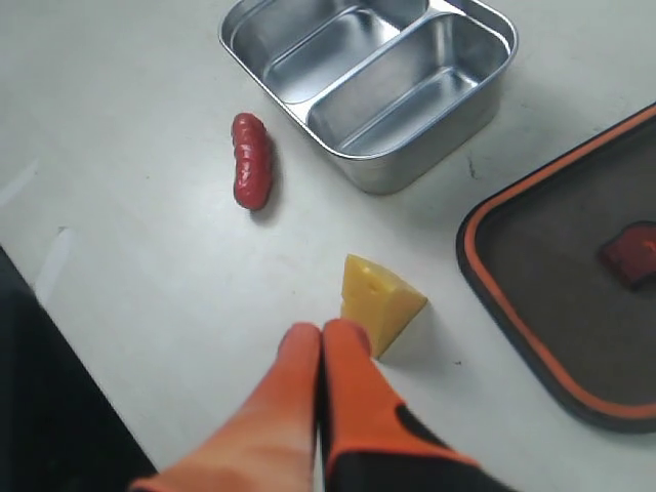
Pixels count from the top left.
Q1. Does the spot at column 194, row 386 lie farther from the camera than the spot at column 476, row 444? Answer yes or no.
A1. yes

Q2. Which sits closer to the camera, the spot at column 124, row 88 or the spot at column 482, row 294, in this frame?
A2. the spot at column 482, row 294

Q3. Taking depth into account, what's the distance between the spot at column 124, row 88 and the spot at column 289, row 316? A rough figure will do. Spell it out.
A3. thirty-two centimetres

